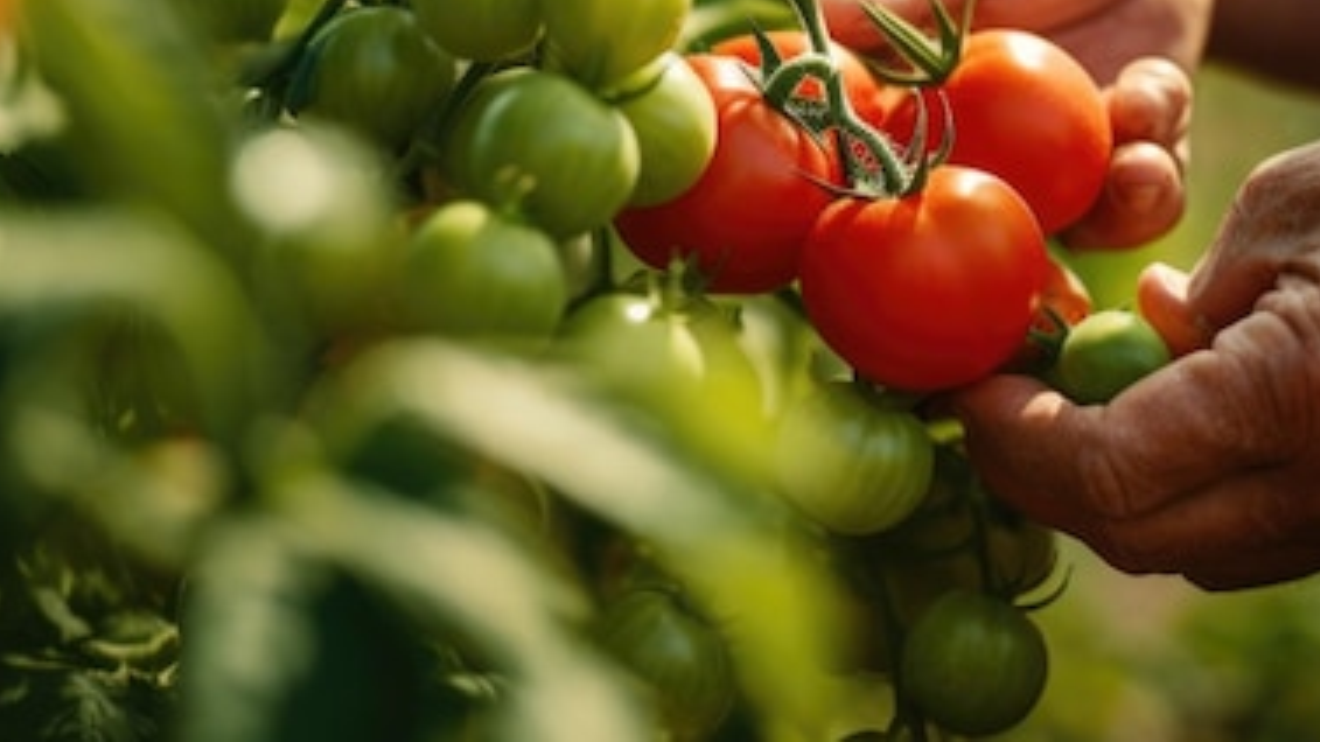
The depth at the green tomato at (x=544, y=152) is 796 mm.
The depth at the ripe tomato at (x=740, y=194) is 896 mm.
The depth at point (x=628, y=68) is 834 mm.
The depth at point (x=674, y=239) is 905 mm.
The depth at point (x=386, y=442) is 669 mm.
